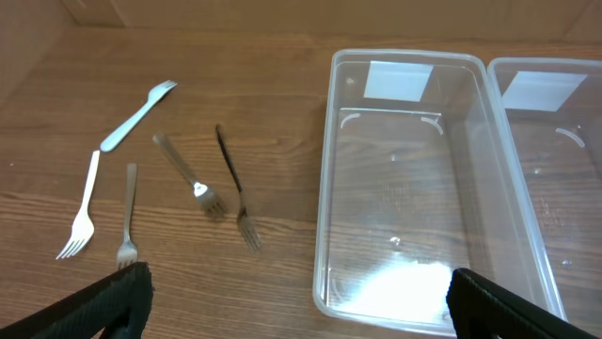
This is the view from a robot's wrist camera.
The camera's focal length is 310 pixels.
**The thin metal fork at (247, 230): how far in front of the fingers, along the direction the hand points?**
Around 0.232 m forward.

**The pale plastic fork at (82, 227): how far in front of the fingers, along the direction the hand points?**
Around 0.237 m forward.

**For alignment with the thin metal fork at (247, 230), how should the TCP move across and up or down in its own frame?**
The sideways and vertical offset from the gripper's axis to the thin metal fork at (247, 230) is 0.066 m to the left and 0.157 m down.

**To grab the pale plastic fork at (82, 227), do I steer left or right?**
Easy: left.

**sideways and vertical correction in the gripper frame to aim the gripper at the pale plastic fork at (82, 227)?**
In the gripper's own frame, pointing the fingers straight at the pale plastic fork at (82, 227) calls for a shift of 0.275 m to the left and 0.158 m down.

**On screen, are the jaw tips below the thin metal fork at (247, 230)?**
Yes.

